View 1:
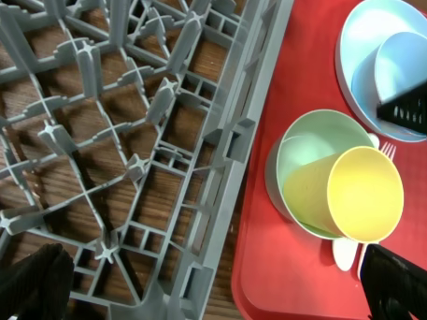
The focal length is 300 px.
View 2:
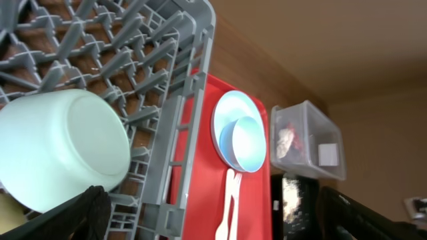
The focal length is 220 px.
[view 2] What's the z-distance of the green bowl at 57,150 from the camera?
approximately 0.158 m
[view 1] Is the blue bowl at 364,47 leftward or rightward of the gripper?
right
